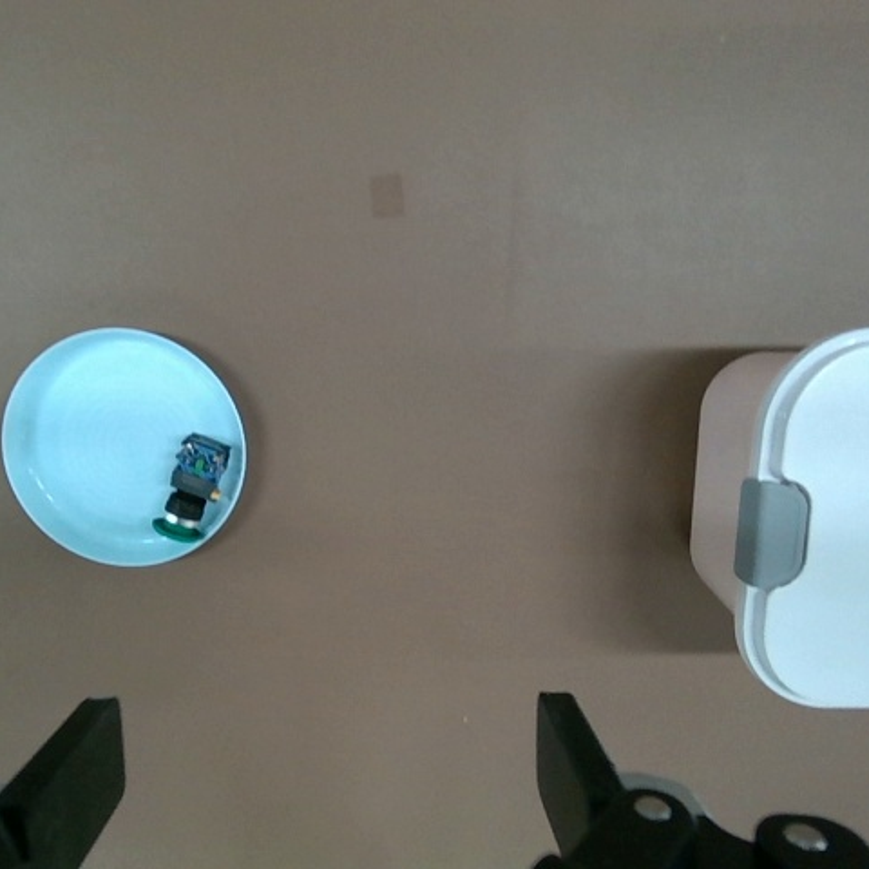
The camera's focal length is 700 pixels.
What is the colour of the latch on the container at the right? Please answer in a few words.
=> Grey
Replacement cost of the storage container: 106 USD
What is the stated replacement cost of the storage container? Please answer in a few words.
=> 106 USD
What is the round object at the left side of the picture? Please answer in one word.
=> Plate
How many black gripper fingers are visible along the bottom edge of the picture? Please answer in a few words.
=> Two fingers
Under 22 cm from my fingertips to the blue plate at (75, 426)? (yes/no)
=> No
